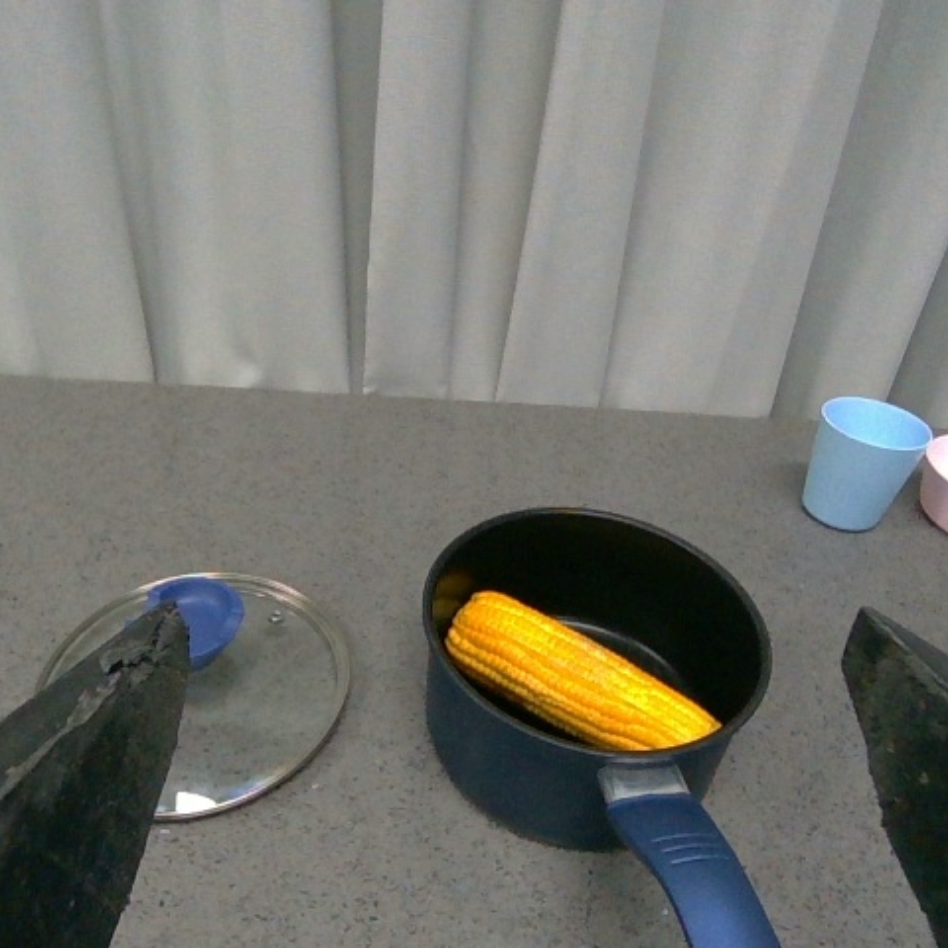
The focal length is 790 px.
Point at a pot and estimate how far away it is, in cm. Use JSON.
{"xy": [607, 573], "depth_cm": 46.3}
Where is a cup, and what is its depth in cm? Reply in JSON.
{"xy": [869, 445], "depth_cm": 55.6}
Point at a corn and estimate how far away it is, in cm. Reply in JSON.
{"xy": [520, 652], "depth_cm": 39.1}
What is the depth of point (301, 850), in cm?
36.3
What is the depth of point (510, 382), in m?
0.729
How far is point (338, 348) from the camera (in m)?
0.712
